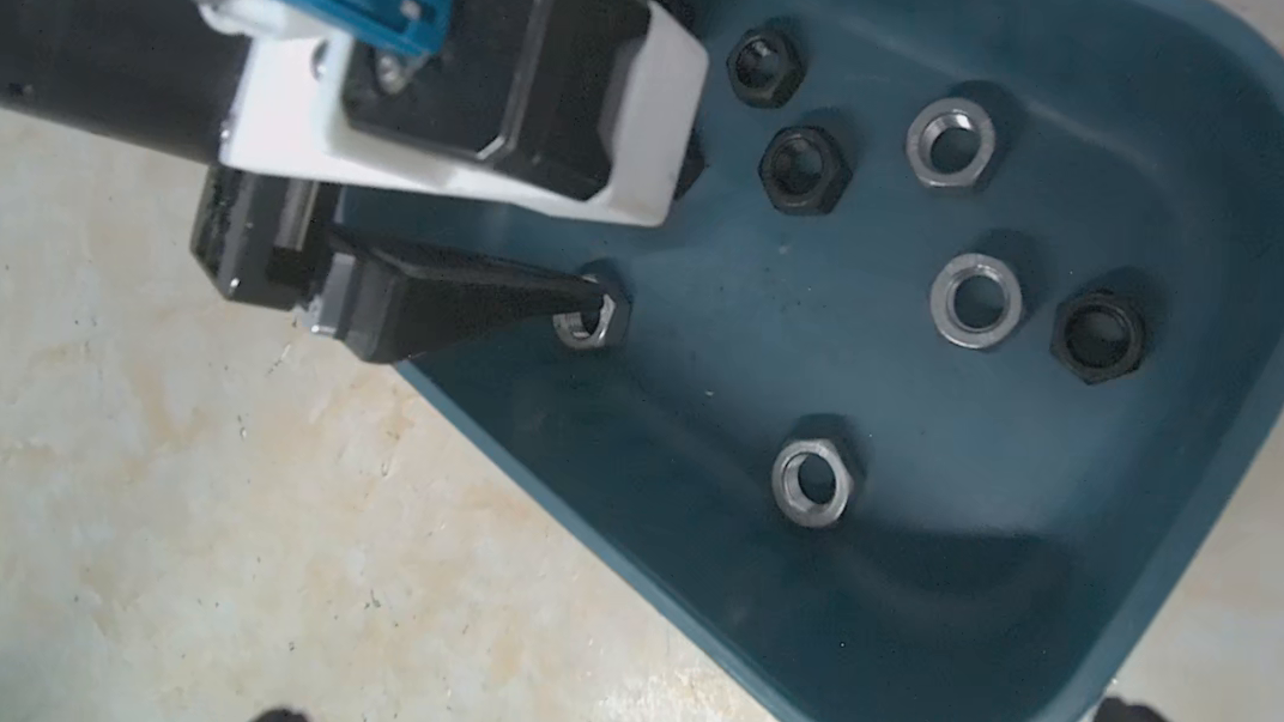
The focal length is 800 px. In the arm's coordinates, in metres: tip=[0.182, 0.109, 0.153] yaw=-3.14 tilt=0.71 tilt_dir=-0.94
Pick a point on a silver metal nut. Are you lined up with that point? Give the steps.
Silver metal nut: at (951, 114)
Going straight down, the gripper lands at: (950, 503)
Offset right in the picture ≈ 0.004 m
Offset up in the picture ≈ 0.100 m
Picture right, in the arm's axes = (cos(yaw), sin(yaw)) = (cos(-3.14), sin(-3.14)) = (-1.000, -0.002)
Picture up, in the arm's axes = (-sin(yaw), cos(yaw)) = (0.002, -1.000)
Move = offset right × picture right + offset up × picture up = 0.004 × (-1.000, -0.002) + 0.100 × (0.002, -1.000) = (-0.004, -0.100) m
Target = tip + move = (0.182, 0.109) + (-0.004, -0.100) = (0.178, 0.009) m
Distance to move = √((-0.004)² + (-0.100)²) = 0.100 m
Lined up (within 0.02 m)? 0.100 ≥ 0.02, so no
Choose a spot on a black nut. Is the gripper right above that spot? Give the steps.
Black nut: at (807, 169)
Going straight down, the gripper lands at: (950, 503)
Offset right in the picture ≈ -0.039 m
Offset up in the picture ≈ 0.090 m
Picture right, in the arm's axes = (cos(yaw), sin(yaw)) = (cos(-3.14), sin(-3.14)) = (-1.000, -0.002)
Picture up, in the arm's axes = (-sin(yaw), cos(yaw)) = (0.002, -1.000)
Move = offset right × picture right + offset up × picture up = -0.039 × (-1.000, -0.002) + 0.090 × (0.002, -1.000) = (0.039, -0.090) m
Target = tip + move = (0.182, 0.109) + (0.039, -0.090) = (0.221, 0.019) m
Distance to move = √(0.039² + (-0.090)²) = 0.098 m
Lined up (within 0.02 m)? 0.098 ≥ 0.02, so no
